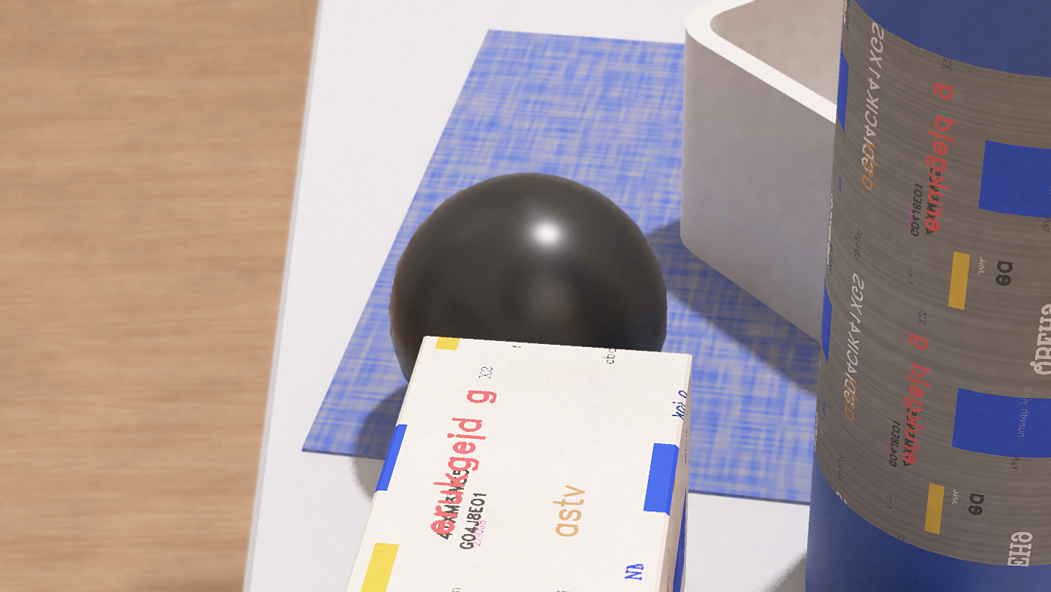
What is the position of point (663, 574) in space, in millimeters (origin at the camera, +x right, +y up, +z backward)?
(26, -52, -424)

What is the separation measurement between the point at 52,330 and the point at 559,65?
3.640ft

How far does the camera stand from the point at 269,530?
0.53m

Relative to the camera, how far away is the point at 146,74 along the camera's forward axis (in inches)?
82.70

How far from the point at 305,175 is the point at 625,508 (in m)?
0.26

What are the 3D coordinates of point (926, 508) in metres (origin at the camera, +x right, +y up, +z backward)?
(0.080, -0.042, -0.450)

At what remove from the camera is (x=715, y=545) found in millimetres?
521

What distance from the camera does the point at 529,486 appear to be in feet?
1.44

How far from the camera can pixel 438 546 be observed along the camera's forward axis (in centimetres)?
42.4

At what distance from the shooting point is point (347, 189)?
65.5 centimetres

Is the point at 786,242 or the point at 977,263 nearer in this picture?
the point at 977,263

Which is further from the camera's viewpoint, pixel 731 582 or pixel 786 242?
pixel 786 242

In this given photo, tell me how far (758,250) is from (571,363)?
0.14 metres

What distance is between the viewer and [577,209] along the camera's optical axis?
20.46 inches

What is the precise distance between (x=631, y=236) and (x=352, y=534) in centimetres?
9.5

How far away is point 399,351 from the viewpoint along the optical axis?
0.53m

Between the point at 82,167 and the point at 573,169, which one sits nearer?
the point at 573,169

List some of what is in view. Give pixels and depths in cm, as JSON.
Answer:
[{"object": "ball", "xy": [528, 271], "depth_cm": 50.8}]
